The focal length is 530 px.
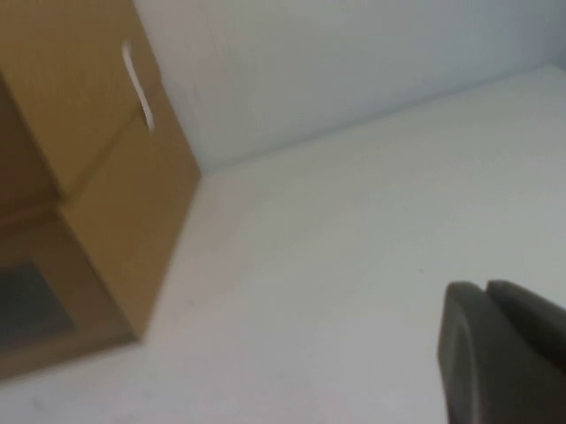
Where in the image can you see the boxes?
(105, 203)

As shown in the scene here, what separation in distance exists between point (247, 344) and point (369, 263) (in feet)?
0.41

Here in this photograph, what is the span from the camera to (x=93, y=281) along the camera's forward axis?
0.46m

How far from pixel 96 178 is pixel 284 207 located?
21.9 cm

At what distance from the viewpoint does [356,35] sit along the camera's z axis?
0.70 m

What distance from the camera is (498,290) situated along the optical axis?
0.359 ft

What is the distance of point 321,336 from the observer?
41.0 cm

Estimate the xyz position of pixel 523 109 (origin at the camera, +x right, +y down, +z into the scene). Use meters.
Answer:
(0.286, -0.126, 0.623)

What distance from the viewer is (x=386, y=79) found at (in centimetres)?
73.7

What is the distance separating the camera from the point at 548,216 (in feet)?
1.43

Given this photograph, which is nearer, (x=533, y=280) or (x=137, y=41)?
(x=533, y=280)

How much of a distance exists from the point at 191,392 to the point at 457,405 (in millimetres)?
336

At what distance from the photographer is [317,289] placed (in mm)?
461

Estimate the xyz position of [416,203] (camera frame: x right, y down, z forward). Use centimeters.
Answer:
(13.7, -1.4, 52.4)

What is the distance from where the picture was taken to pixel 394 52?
71.8 cm

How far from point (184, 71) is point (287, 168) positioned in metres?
0.19

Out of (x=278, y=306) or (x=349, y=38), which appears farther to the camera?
(x=349, y=38)

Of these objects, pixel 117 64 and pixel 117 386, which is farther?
pixel 117 64
